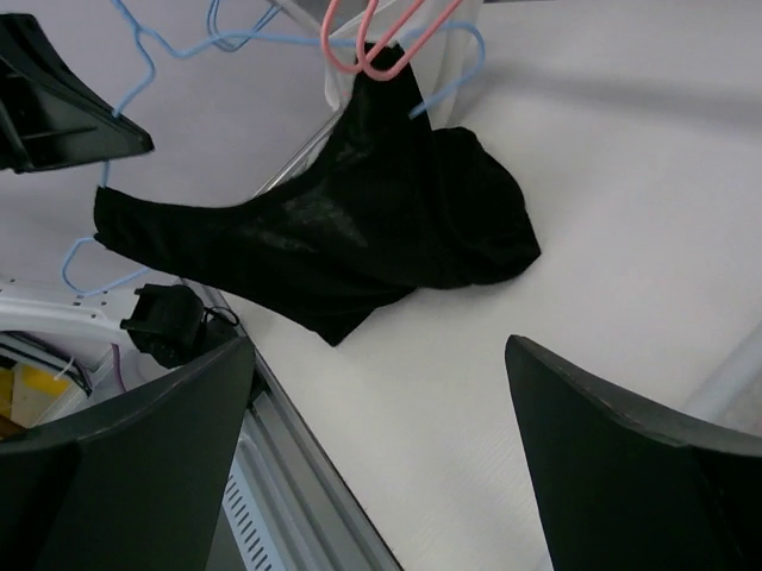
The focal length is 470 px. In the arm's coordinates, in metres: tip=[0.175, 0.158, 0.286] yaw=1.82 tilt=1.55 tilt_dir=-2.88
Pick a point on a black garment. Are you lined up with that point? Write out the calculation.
Black garment: at (403, 207)
Going straight down, the gripper lands at: (575, 518)
Offset right in the picture ≈ -0.048 m
Offset up in the picture ≈ 0.207 m
Picture right, in the arm's axes = (cos(yaw), sin(yaw)) = (cos(1.82), sin(1.82)) = (-0.247, 0.969)
Picture up, in the arm's axes = (-sin(yaw), cos(yaw)) = (-0.969, -0.247)
Move = offset right × picture right + offset up × picture up = -0.048 × (-0.247, 0.969) + 0.207 × (-0.969, -0.247) = (-0.189, -0.098) m
Goal = tip + move = (0.175, 0.158) + (-0.189, -0.098) = (-0.014, 0.060) m
Distance to move = √((-0.189)² + (-0.098)²) = 0.213 m
Lined up (within 0.02 m)? 0.213 ≥ 0.02, so no
